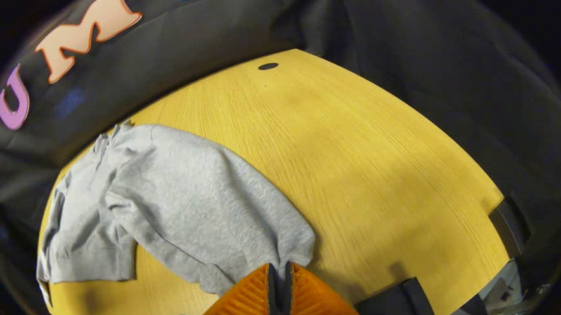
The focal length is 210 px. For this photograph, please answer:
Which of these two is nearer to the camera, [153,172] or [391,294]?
[391,294]

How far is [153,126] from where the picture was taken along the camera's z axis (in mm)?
372

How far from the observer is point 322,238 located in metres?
0.173

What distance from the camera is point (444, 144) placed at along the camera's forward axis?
0.223 metres

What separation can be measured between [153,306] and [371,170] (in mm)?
319

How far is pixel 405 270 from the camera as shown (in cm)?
13.0

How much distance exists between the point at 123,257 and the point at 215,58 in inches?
25.51

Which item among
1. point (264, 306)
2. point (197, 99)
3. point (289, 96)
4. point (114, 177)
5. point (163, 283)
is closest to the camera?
point (264, 306)

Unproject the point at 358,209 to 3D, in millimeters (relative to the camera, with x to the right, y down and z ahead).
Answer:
(79, 57, 188)

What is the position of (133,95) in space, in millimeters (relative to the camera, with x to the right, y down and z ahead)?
(-490, -260, 525)

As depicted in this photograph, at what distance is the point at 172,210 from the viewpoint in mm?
220

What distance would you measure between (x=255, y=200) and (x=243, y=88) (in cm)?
34.6

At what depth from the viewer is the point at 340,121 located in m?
0.292

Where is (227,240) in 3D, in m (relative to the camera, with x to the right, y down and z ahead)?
(-0.053, 0.092, 0.182)

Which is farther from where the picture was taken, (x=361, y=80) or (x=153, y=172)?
(x=361, y=80)

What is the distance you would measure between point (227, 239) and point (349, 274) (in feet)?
0.407

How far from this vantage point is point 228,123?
34.9 cm

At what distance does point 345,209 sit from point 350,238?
3.4 centimetres

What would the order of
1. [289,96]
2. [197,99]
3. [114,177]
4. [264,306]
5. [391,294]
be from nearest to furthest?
[264,306] < [391,294] < [114,177] < [289,96] < [197,99]

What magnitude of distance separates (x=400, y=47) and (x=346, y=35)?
0.237 metres

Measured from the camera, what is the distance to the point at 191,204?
222mm

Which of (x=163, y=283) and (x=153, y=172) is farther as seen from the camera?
(x=153, y=172)

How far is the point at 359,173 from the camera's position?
219 mm
